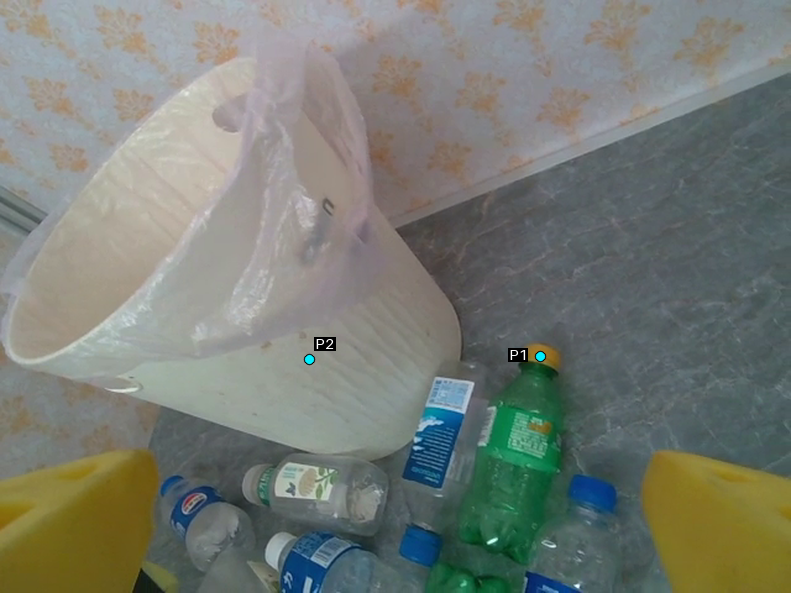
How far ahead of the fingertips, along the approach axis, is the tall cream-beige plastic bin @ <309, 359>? approximately 0.210 meters
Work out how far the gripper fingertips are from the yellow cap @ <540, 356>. approximately 0.316 meters
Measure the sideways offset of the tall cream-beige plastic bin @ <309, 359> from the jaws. left: 0.063 meters
